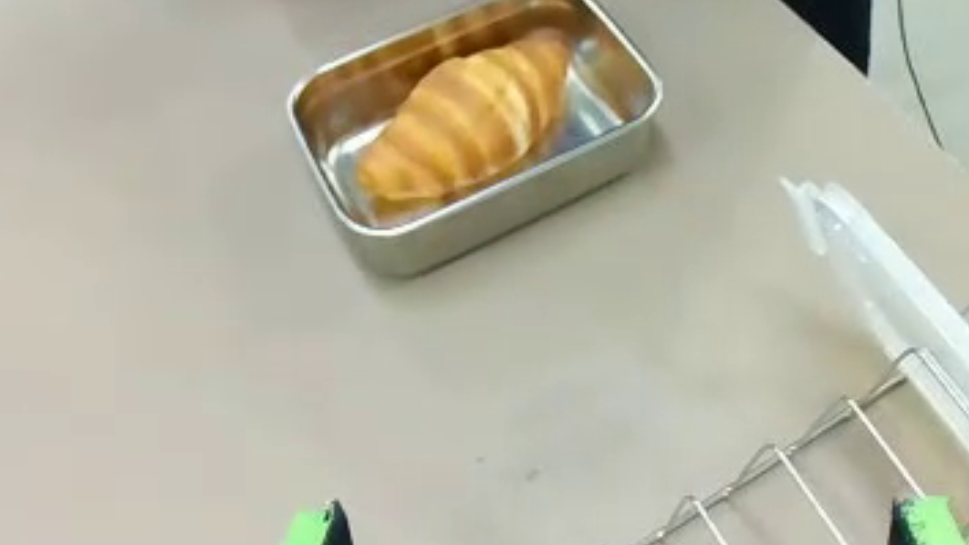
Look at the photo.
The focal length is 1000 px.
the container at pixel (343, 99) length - 0.192 meters
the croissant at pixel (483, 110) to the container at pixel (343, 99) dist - 0.083 meters
